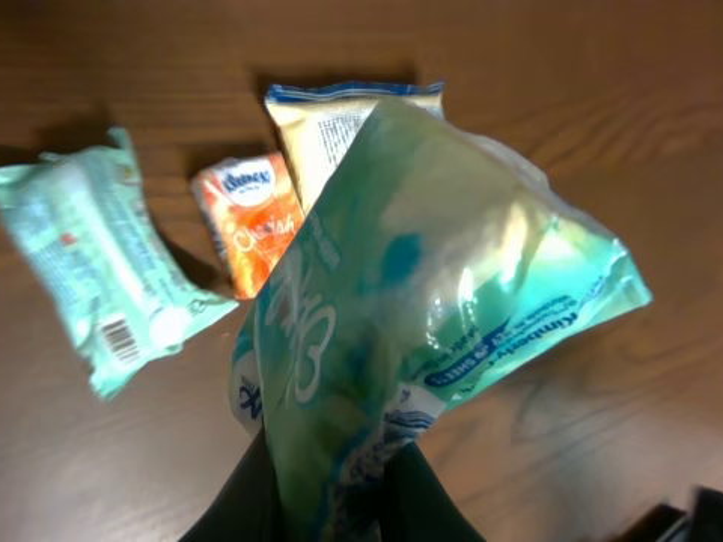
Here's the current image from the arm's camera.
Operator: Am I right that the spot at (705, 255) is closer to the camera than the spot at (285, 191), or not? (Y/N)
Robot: N
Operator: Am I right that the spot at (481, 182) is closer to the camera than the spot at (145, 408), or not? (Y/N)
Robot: Y
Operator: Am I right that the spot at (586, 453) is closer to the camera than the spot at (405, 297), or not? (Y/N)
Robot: N
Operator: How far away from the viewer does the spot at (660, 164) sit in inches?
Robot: 22.5 inches
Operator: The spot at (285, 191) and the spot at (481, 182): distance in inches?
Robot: 8.7 inches
